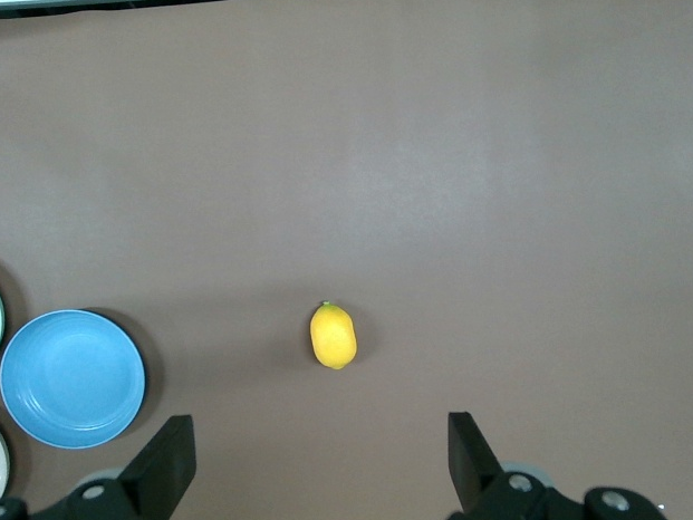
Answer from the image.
what's the real distance pixel <587, 193> to pixel <354, 113> Answer: 353 millimetres
From the camera, how far is pixel <587, 193>? Answer: 612 millimetres
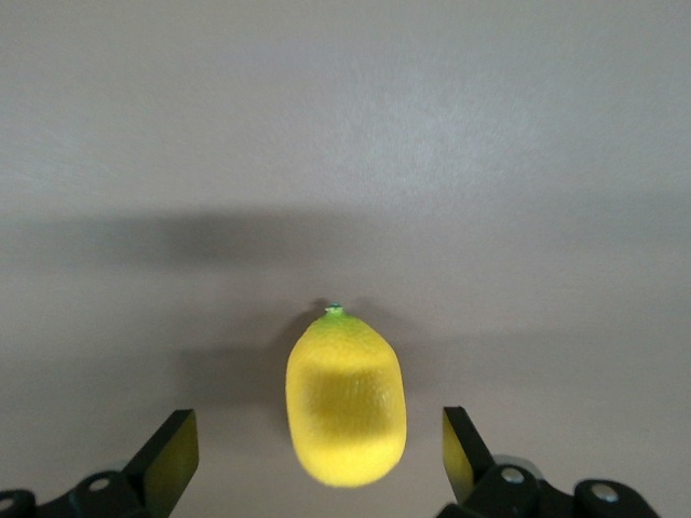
what's the real distance pixel <316, 385> to pixel <48, 309> Answer: 159 millimetres
From the camera, how far is pixel <316, 385>? Answer: 175 millimetres
